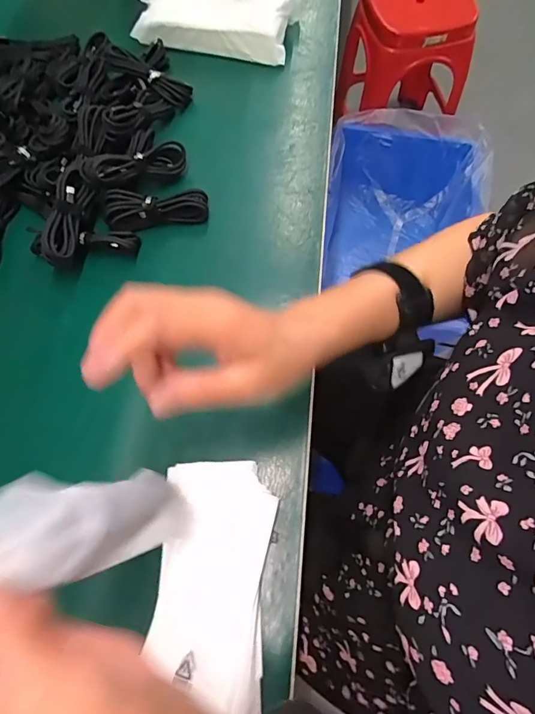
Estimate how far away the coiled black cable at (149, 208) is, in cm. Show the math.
Opposite edges: (102, 210), (209, 210)
Actual size ≈ 11.7 cm
Size in pixels = 209 - 102 = 107 px
Focal length ≈ 420 px
Depth = focal length · actual size / size in pixels = 420 · 11.7 / 107 = 45.9 cm
